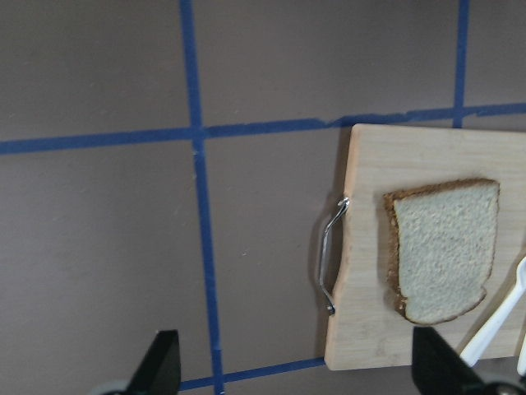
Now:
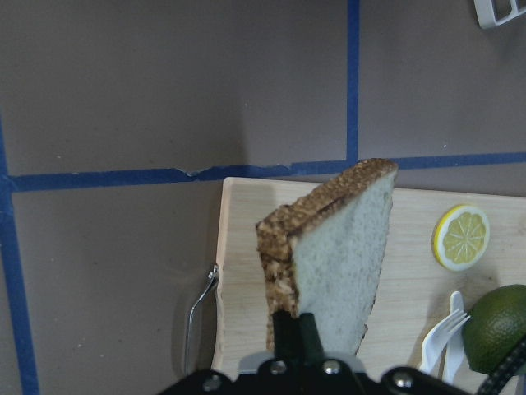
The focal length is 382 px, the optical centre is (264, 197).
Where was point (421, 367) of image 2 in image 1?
[515, 288]
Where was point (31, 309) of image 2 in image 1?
[214, 225]
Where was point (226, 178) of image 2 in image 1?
[355, 125]
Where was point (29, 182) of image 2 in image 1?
[214, 130]
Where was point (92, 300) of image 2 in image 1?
[254, 220]
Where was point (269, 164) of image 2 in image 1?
[388, 112]
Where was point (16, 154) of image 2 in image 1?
[206, 110]
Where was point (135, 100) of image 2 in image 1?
[288, 65]
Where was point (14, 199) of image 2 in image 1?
[205, 144]
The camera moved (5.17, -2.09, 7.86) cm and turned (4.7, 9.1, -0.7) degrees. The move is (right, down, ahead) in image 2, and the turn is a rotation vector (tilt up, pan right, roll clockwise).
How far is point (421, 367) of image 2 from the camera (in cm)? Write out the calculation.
In image 1: (515, 288)
Lens distortion: small
Corrected for the turn = (515, 288) rotated by (-4.7, -9.1, 0.7) degrees = (439, 315)
Disparity in y = 315 - 367 = -52 px
Pixels from centre = 315 - 197 = 118 px
Depth = (focal length × move down - pixels from centre × move ahead) / disparity = (382 × (-2.09) - 118 × 7.86) / (-52) = (-798.38 - 927.48) / (-52) = -1725.86 / (-52) = 33.2 cm
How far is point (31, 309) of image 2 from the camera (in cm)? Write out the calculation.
In image 1: (214, 225)
Lens distortion: small
Corrected for the turn = (214, 225) rotated by (-4.7, -9.1, 0.7) degrees = (149, 257)
Disparity in x = 149 - 31 = 118 px
Pixels from centre = 149 - 264 = -115 px
Depth = (focal length × move right - pixels from centre × move ahead) / disparity = (382 × 5.17 - (-115) × 7.86) / 118 = (1974.94 - (-903.9)) / 118 = 2878.84 / 118 = 24.4 cm
